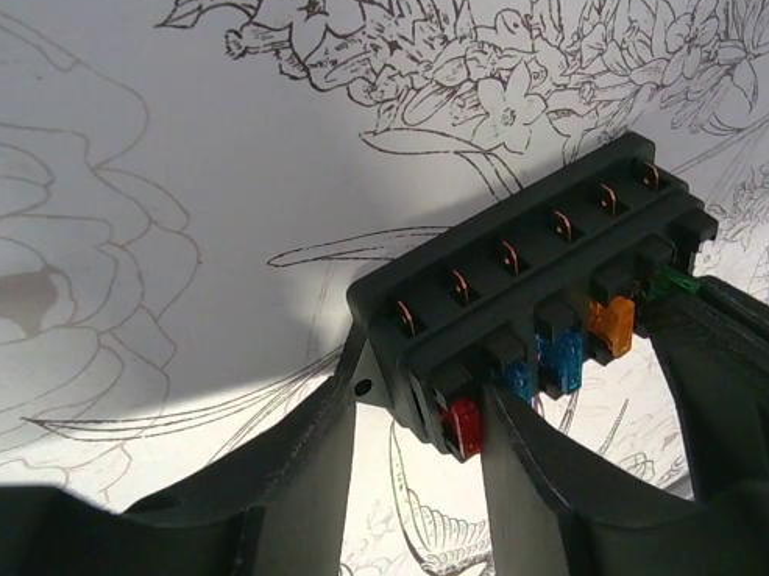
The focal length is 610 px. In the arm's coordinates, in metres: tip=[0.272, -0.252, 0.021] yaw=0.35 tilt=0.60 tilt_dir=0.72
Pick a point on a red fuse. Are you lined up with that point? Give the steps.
Red fuse: at (460, 428)
Where the gripper would land if lowered straight down: (396, 389)
Gap right in the picture ≈ 0.005 m
Gap up in the picture ≈ 0.002 m
Picture right, in the arm's axes = (cos(yaw), sin(yaw)) = (cos(0.35), sin(0.35)) = (0.939, 0.343)
Picture up, in the arm's axes = (-sin(yaw), cos(yaw)) = (-0.343, 0.939)
Move = gap right × picture right + gap up × picture up = 0.005 × (0.939, 0.343) + 0.002 × (-0.343, 0.939) = (0.004, 0.004) m
New position = tip + move = (0.272, -0.252) + (0.004, 0.004) = (0.276, -0.248) m
Length of the move = √(0.004² + 0.004²) = 0.006 m
Lined up (within 0.02 m)? 0.006 < 0.02, so yes
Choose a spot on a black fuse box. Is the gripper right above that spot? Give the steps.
Black fuse box: at (529, 277)
Where the gripper would land if lowered straight down: (396, 389)
Gap right in the picture ≈ 0.034 m
Gap up in the picture ≈ 0.024 m
Picture right, in the arm's axes = (cos(yaw), sin(yaw)) = (cos(0.35), sin(0.35)) = (0.939, 0.343)
Picture up, in the arm's axes = (-sin(yaw), cos(yaw)) = (-0.343, 0.939)
Move = gap right × picture right + gap up × picture up = 0.034 × (0.939, 0.343) + 0.024 × (-0.343, 0.939) = (0.024, 0.034) m
New position = tip + move = (0.272, -0.252) + (0.024, 0.034) = (0.296, -0.218) m
Length of the move = √(0.024² + 0.034²) = 0.042 m
Lined up (within 0.02 m)? 0.042 ≥ 0.02, so no
